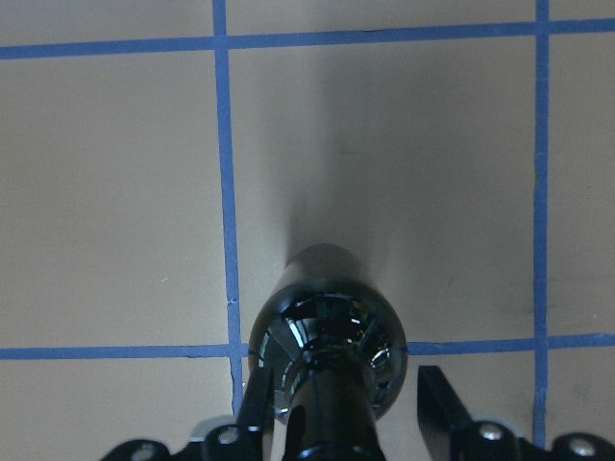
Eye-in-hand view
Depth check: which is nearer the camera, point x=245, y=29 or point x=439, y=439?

Point x=439, y=439

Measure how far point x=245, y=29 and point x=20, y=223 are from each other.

0.233 m

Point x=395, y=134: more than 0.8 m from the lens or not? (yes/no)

No

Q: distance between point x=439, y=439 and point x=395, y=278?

0.224 m

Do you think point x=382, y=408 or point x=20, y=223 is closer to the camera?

Point x=382, y=408

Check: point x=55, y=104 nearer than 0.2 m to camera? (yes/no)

No

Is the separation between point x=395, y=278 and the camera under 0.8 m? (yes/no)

Yes

